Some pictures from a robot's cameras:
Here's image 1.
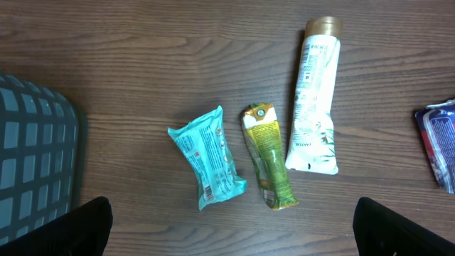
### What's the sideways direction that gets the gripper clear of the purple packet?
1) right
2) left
2)

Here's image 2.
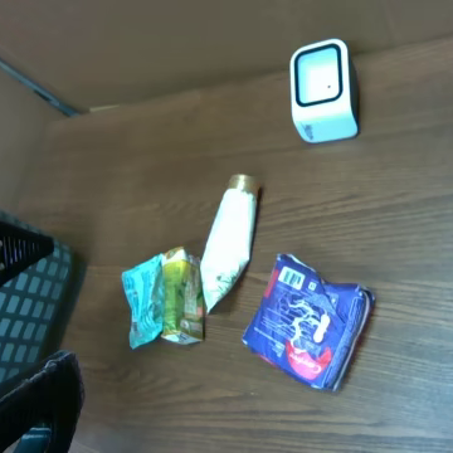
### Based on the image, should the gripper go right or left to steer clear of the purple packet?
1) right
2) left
2)

